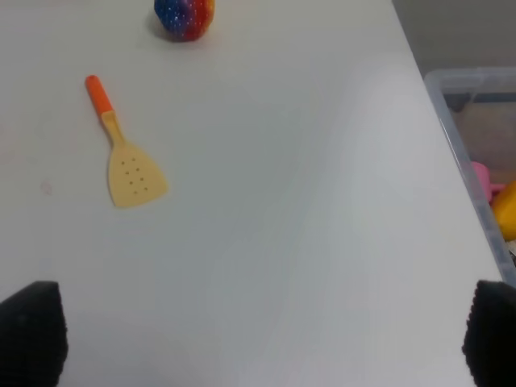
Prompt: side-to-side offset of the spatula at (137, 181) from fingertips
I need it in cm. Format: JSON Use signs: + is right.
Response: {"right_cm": -10.6}

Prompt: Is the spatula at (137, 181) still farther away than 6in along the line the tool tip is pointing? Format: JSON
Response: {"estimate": true}

